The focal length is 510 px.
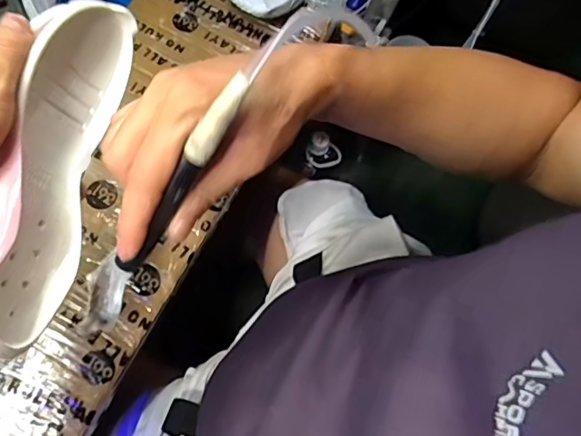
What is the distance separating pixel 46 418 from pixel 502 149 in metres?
0.441

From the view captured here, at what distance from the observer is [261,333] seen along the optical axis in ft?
1.478

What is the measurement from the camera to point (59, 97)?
325 millimetres

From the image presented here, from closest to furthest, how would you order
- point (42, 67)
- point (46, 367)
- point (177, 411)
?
point (42, 67), point (46, 367), point (177, 411)

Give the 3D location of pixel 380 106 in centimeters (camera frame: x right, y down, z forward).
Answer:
(5.5, -7.1, 32.5)

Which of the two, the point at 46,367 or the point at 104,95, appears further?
the point at 46,367

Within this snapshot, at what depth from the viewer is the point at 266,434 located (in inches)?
12.51

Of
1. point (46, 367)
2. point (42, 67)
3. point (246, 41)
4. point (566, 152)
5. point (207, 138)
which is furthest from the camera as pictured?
point (246, 41)

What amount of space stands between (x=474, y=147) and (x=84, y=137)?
272 millimetres

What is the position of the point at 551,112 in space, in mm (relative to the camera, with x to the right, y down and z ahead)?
(172, -73, 368)

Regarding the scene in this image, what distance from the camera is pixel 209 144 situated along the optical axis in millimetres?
246

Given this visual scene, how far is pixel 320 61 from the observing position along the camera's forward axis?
0.967 ft

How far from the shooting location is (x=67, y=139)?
0.332 m

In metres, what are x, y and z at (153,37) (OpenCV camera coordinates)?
(-0.171, -0.227, 0.606)

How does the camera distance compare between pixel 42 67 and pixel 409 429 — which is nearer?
pixel 409 429

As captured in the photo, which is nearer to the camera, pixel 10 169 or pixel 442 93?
pixel 10 169

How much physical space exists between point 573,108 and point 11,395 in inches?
20.23

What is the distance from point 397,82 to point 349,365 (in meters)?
0.173

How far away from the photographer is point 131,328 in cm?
50.2

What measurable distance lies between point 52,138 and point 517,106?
0.309 m

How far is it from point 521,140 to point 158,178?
0.253m

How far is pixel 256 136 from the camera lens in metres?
0.270

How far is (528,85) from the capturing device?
36.8 centimetres
